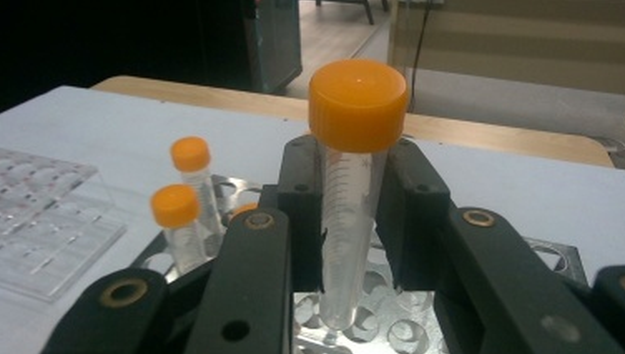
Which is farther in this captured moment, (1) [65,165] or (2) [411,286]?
(1) [65,165]

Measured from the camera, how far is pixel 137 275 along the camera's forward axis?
0.062 meters

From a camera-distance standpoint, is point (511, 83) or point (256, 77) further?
point (511, 83)

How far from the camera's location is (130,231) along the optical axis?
33.2 centimetres

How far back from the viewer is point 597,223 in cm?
31.6

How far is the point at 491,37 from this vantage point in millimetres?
1340

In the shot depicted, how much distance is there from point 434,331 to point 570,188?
0.281 meters

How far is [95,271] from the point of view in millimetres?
298

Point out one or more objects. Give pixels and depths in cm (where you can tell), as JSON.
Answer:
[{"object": "clear tube", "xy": [348, 220]}, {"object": "metal rack", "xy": [403, 333], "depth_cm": 17.0}]

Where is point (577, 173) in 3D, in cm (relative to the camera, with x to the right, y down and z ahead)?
(28.1, -0.4, 37.2)

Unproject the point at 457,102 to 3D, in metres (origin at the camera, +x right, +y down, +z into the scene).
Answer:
(0.814, -0.419, 1.985)

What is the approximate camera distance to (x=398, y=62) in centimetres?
153.8

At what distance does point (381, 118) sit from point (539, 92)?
95.76 inches

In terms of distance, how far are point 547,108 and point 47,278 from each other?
223.3 cm

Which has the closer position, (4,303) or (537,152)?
(4,303)

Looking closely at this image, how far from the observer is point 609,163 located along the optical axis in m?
0.417

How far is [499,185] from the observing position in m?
0.363

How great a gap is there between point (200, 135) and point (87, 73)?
0.783m
